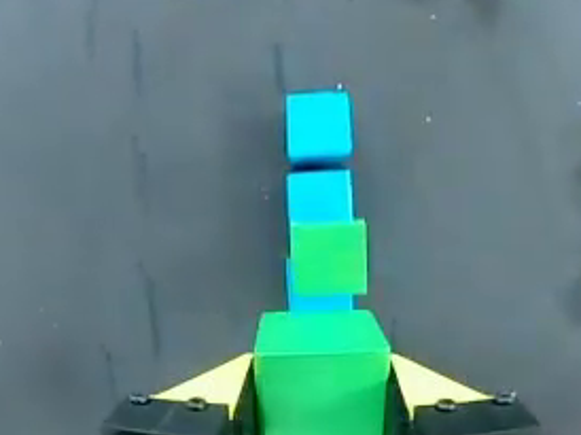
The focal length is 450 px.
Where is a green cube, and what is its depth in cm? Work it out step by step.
Position in the image: (325, 251)
Endpoints: (291, 257), (365, 257)
Size in the image = 365 - 291 = 74 px
True size ≈ 3.0 cm
Distance from the camera = focal length × true size / size in the image = 450 × 3.0 / 74 = 18.2 cm
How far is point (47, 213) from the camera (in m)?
0.231
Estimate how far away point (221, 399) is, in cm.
8.5
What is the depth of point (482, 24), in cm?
25.0
